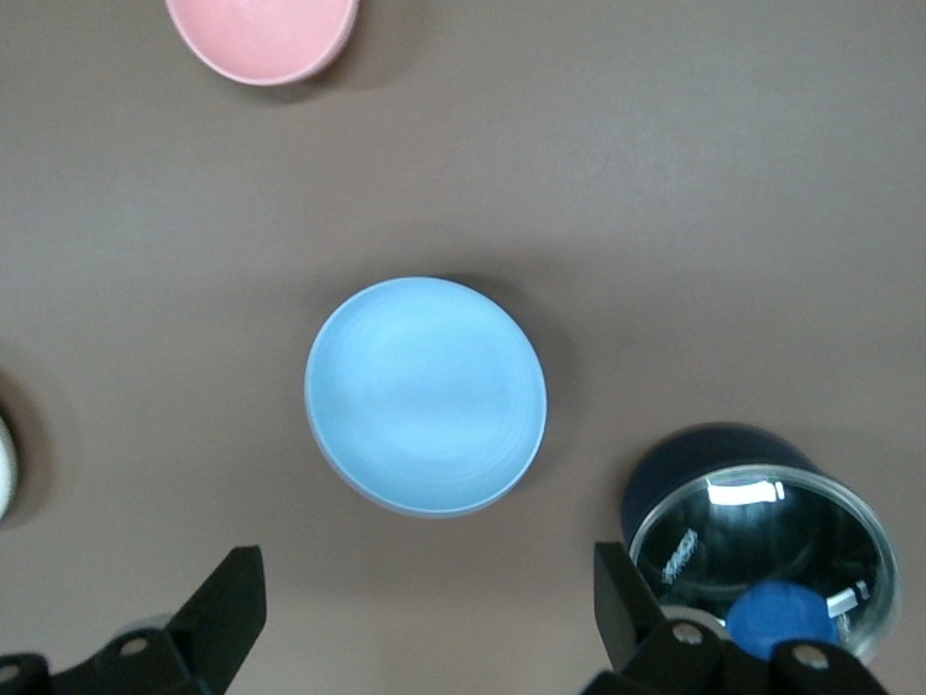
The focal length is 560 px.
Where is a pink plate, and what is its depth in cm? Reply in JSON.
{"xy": [258, 42], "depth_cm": 42.6}
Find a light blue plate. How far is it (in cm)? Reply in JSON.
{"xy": [426, 391], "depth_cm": 47.7}
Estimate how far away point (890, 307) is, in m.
0.40
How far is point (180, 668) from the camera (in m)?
0.10
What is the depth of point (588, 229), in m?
0.43
